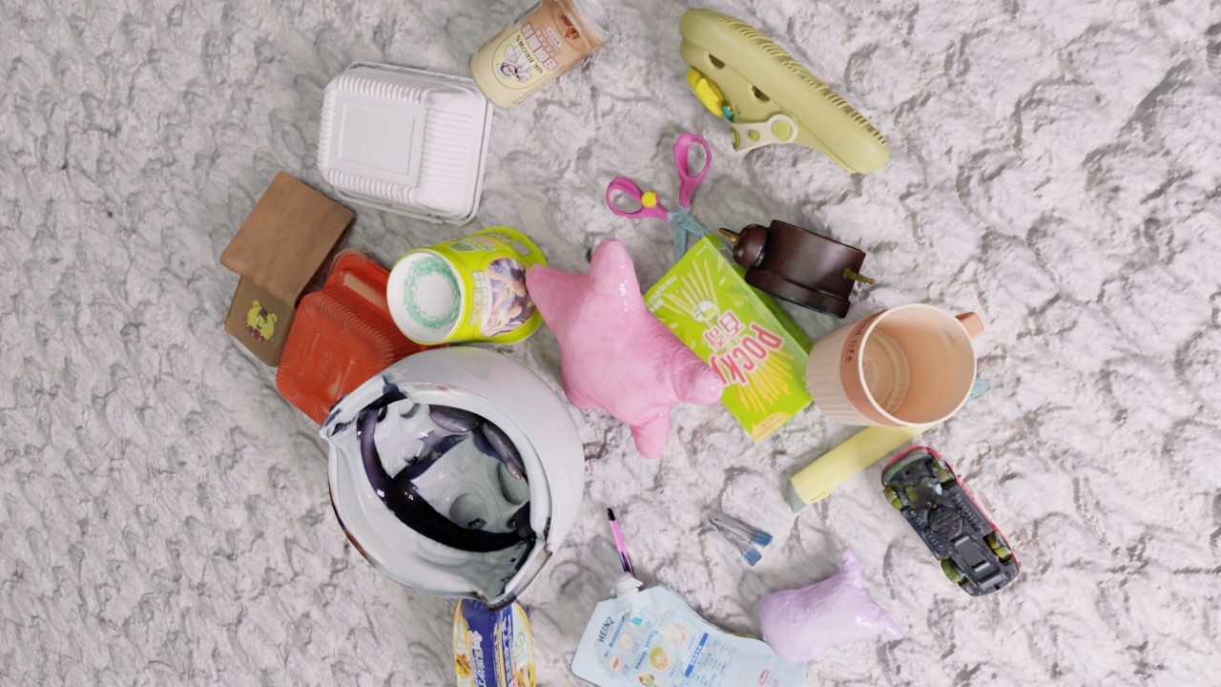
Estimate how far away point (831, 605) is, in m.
0.700
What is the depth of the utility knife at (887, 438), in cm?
69.0
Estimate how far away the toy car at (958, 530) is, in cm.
66.3
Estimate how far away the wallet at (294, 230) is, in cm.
88.7
